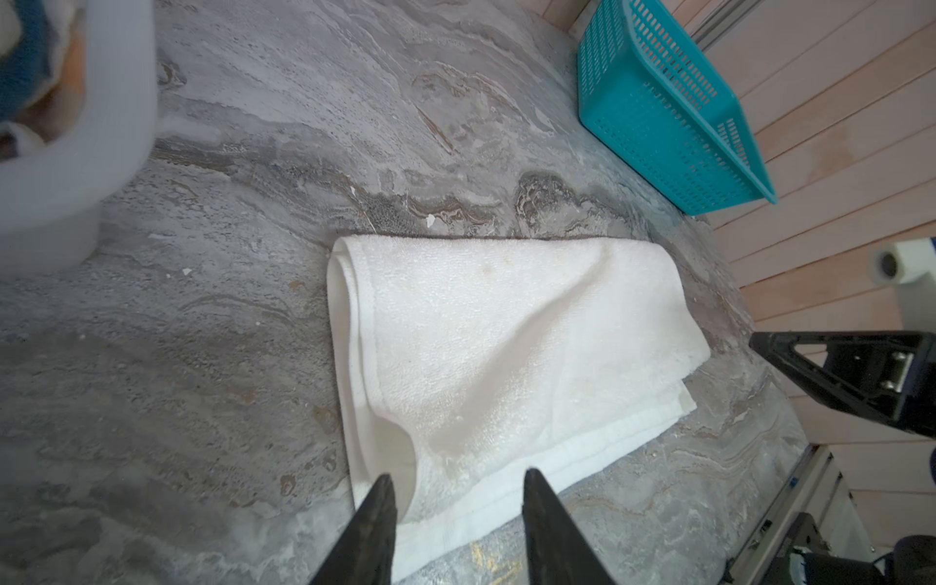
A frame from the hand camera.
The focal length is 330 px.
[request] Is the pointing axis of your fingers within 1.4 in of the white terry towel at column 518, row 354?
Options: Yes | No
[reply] No
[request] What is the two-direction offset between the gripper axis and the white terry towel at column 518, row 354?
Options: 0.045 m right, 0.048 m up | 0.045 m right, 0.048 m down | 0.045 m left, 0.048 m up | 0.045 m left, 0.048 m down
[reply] 0.045 m right, 0.048 m down
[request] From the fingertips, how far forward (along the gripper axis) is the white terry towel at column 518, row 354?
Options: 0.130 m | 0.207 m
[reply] 0.130 m
